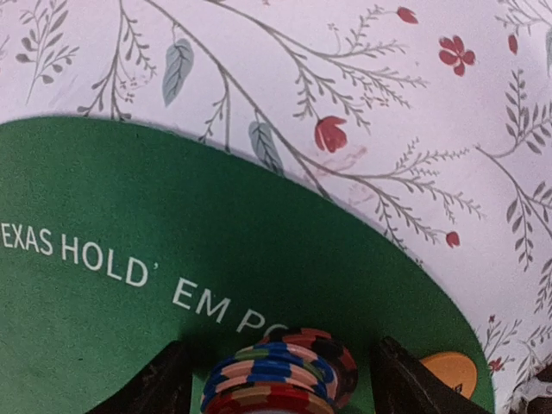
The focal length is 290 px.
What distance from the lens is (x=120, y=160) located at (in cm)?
8.6

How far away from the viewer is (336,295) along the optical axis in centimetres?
9.2

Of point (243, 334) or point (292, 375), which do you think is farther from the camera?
point (243, 334)

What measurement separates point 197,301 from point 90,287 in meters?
0.04

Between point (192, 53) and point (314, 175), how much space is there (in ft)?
0.18

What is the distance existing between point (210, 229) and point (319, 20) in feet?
0.25

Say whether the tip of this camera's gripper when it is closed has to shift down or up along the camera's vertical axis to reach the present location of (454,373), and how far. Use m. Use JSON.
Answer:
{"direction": "down", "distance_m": 0.018}

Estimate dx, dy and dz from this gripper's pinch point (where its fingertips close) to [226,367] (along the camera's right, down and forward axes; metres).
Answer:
(-0.016, -0.006, -0.018)

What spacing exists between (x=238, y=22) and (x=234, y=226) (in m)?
0.07

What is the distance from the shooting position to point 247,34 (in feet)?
0.28

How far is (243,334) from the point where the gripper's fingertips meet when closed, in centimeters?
1.5

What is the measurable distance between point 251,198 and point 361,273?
0.04 metres

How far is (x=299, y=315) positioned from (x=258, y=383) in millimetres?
30

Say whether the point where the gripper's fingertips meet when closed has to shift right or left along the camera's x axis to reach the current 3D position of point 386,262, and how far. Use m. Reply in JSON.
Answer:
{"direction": "right", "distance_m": 0.035}

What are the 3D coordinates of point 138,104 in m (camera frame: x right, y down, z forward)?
(-0.046, -0.033, 0.086)

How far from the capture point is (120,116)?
0.284 ft

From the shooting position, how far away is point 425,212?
9.2 centimetres

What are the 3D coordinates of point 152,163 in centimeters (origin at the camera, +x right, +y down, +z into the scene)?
(-4.0, -1.3, 8.7)

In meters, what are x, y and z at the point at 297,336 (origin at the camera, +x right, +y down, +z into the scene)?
(0.006, 0.041, 0.085)

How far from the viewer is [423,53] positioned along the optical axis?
0.09 metres

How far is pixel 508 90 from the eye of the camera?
8.7cm

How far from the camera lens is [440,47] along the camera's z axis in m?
0.09

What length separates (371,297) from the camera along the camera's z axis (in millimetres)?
93
